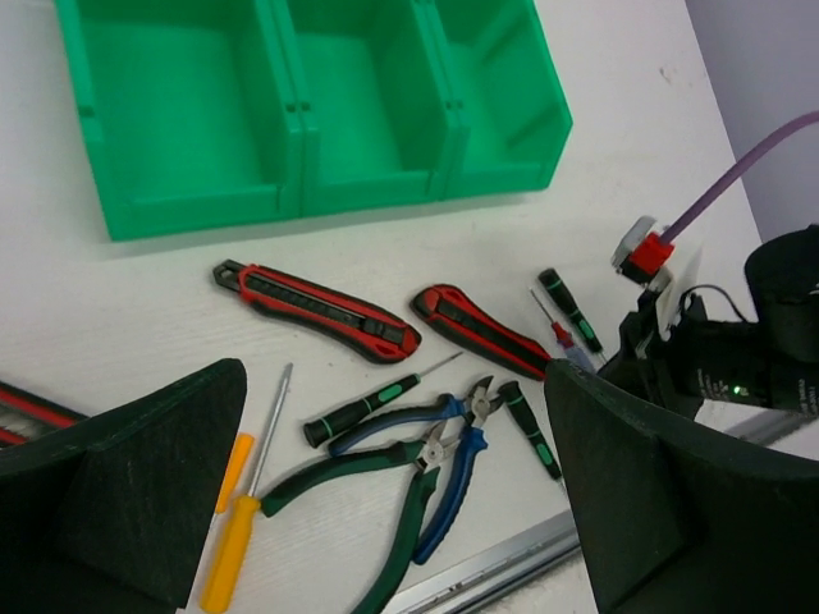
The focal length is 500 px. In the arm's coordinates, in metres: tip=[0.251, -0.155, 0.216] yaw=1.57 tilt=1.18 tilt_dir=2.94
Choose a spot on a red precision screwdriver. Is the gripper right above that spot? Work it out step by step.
Red precision screwdriver: pixel (564, 333)
Going straight down, the gripper lands at: (262, 410)
Offset right in the picture ≈ 0.270 m
Offset up in the picture ≈ 0.077 m
Picture right, in the arm's axes = (cos(yaw), sin(yaw)) = (cos(1.57), sin(1.57)) = (0.001, 1.000)
Picture up, in the arm's axes = (-sin(yaw), cos(yaw)) = (-1.000, 0.001)
Move = offset right × picture right + offset up × picture up = 0.270 × (0.001, 1.000) + 0.077 × (-1.000, 0.001) = (-0.077, 0.270) m
Goal = tip + move = (0.251, -0.155) + (-0.077, 0.270) = (0.174, 0.115) m
Length of the move = √((-0.077)² + 0.270²) = 0.281 m
Lined up (within 0.02 m)? 0.281 ≥ 0.02, so no
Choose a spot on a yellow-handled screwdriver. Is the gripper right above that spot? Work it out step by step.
Yellow-handled screwdriver: pixel (220, 587)
Going straight down, the gripper lands at: (262, 410)
Offset right in the picture ≈ -0.020 m
Offset up in the picture ≈ -0.107 m
Picture right, in the arm's axes = (cos(yaw), sin(yaw)) = (cos(1.57), sin(1.57)) = (0.001, 1.000)
Picture up, in the arm's axes = (-sin(yaw), cos(yaw)) = (-1.000, 0.001)
Move = offset right × picture right + offset up × picture up = -0.020 × (0.001, 1.000) + (-0.107) × (-1.000, 0.001) = (0.107, -0.020) m
Goal = tip + move = (0.251, -0.155) + (0.107, -0.020) = (0.358, -0.175) m
Length of the move = √(0.107² + (-0.020)²) = 0.109 m
Lined up (within 0.02 m)? 0.109 ≥ 0.02, so no
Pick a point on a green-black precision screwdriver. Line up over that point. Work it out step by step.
Green-black precision screwdriver: pixel (339, 421)
Going straight down, the gripper lands at: (262, 410)
Offset right in the picture ≈ 0.050 m
Offset up in the picture ≈ -0.007 m
Picture right, in the arm's axes = (cos(yaw), sin(yaw)) = (cos(1.57), sin(1.57)) = (0.001, 1.000)
Picture up, in the arm's axes = (-sin(yaw), cos(yaw)) = (-1.000, 0.001)
Move = offset right × picture right + offset up × picture up = 0.050 × (0.001, 1.000) + (-0.007) × (-1.000, 0.001) = (0.007, 0.050) m
Goal = tip + move = (0.251, -0.155) + (0.007, 0.050) = (0.258, -0.105) m
Length of the move = √(0.007² + 0.050²) = 0.050 m
Already lined up (within 0.02 m)? 0.050 ≥ 0.02, so no
